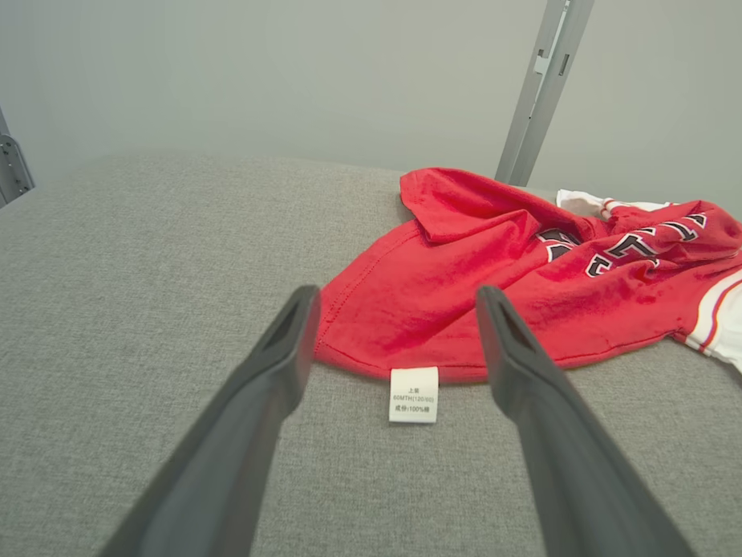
### What would you say the width of the label at (413, 394) is, in centimeters?
My estimate is 2.6 centimetres.

### How far from the camera would you say the label at (413, 394) is, in centimeters?
Maybe 20.4 centimetres.

